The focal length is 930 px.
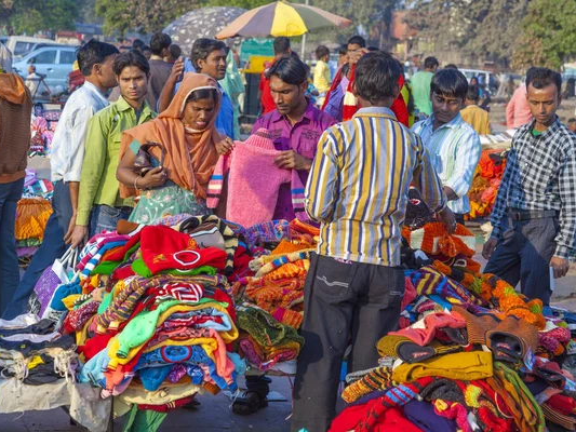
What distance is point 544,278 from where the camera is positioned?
572 centimetres

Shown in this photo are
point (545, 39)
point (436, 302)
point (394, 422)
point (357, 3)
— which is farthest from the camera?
point (357, 3)

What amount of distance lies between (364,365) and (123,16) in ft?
139

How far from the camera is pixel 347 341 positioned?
4.34 metres

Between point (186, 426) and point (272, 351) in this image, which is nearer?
point (272, 351)

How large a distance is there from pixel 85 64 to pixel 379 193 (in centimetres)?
292

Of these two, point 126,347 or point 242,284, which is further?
point 242,284

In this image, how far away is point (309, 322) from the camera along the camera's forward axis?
4.30 m

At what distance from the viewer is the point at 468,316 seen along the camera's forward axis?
4.14 metres

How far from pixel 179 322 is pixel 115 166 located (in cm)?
189

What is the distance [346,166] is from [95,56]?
2778 millimetres

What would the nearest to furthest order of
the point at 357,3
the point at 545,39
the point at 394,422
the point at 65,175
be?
the point at 394,422
the point at 65,175
the point at 545,39
the point at 357,3

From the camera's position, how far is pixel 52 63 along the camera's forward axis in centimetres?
3032

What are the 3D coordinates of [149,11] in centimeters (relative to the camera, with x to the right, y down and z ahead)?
(-659, -976, 4403)

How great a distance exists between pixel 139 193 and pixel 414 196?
5.46ft

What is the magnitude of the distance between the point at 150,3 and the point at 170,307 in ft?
138

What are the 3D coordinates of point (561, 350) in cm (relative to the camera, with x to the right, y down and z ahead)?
(138, 68, 469)

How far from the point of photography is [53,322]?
15.7 feet

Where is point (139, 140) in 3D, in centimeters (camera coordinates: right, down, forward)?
(-82, -41, 509)

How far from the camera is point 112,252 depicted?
4554 mm

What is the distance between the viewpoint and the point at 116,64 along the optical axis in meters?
5.84

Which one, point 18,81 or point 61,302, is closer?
point 61,302

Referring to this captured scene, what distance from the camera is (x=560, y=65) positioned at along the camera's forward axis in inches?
1502
